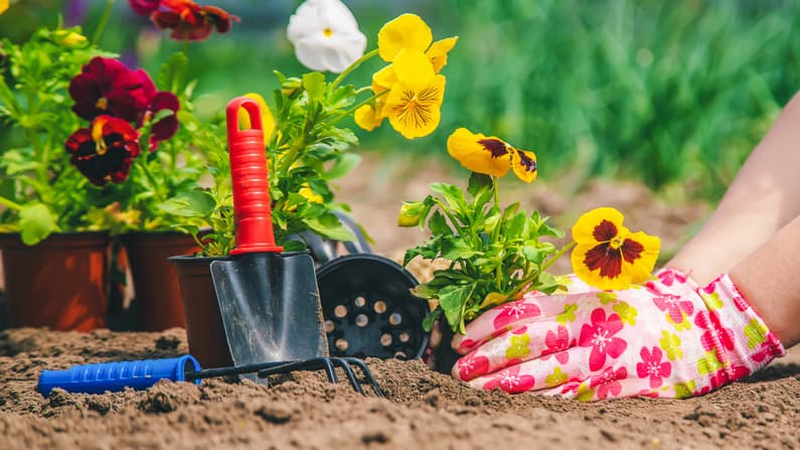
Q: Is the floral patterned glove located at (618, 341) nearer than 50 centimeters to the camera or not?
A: Nope.
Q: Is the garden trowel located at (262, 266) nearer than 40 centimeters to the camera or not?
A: Nope.
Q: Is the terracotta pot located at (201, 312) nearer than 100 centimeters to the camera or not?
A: Yep.
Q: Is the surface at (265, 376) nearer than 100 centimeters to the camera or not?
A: Yep.
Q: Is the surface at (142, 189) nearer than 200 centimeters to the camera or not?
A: Yep.
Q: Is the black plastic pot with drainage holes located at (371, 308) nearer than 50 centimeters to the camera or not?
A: Nope.
